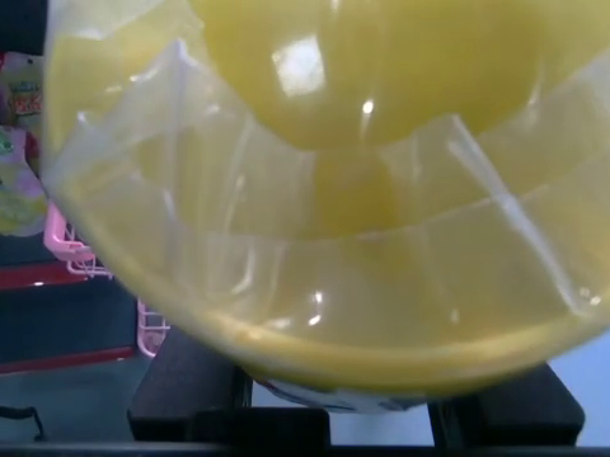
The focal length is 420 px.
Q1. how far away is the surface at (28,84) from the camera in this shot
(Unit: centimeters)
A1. 63.9 cm

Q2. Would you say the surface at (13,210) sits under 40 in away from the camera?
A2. Yes

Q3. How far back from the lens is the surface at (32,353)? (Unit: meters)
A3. 0.971 m

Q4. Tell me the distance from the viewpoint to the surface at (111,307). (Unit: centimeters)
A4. 104.1 cm

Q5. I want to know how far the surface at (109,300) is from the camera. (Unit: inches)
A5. 41.3 in

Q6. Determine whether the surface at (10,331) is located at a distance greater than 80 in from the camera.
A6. No

